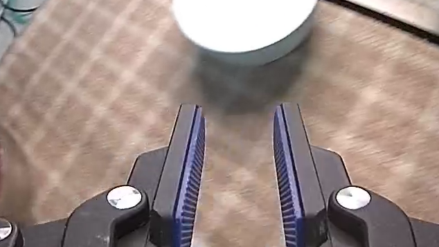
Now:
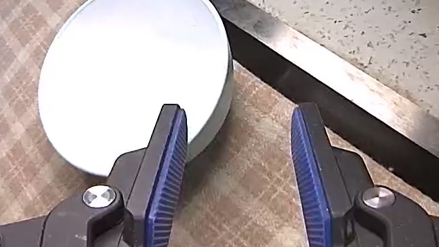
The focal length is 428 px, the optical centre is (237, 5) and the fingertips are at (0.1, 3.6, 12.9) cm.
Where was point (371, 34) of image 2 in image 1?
out of view
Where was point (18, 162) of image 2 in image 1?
[132, 99]
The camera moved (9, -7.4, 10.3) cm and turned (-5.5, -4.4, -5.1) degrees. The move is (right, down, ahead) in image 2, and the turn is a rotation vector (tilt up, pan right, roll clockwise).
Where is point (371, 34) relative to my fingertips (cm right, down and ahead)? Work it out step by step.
Same point in image 1: out of view, so can't triangulate
Depth by eye: about 27.3 cm
Right of the camera: about 8.8 cm
Down from the camera: about 1.9 cm
From the fingertips = (right, down, depth) - fingertips = (8.8, 1.9, 27.3) - (0.1, 3.6, 12.9) = (8.7, -1.7, 14.4) cm
Would the fingertips close on that exact spot? no
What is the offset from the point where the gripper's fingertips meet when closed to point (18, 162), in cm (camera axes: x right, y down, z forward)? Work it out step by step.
Same point in image 1: (132, 99)
Lens distortion: too large to triangulate
Depth by eye: about 26.4 cm
Right of the camera: about -15.8 cm
Down from the camera: about 11.3 cm
From the fingertips = (right, down, depth) - fingertips = (-15.8, 11.3, 26.4) - (0.1, 3.6, 12.9) = (-15.9, 7.7, 13.5) cm
Would the fingertips close on that exact spot? no
